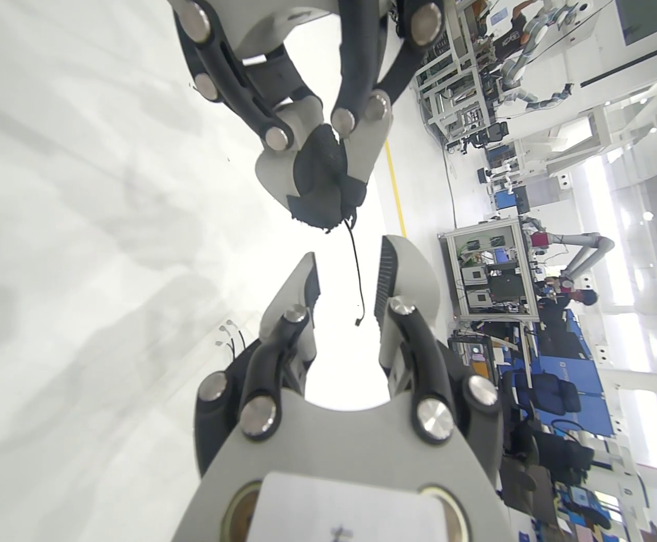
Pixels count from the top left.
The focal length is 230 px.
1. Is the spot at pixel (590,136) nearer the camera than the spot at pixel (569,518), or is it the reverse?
The spot at pixel (569,518).
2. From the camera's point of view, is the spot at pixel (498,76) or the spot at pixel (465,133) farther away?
The spot at pixel (465,133).
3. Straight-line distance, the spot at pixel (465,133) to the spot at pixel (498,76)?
About 3 ft.
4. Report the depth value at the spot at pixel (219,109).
About 1 ft.
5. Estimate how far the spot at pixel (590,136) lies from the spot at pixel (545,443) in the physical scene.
About 17 ft.
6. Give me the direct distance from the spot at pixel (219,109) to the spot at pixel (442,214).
About 12 ft.
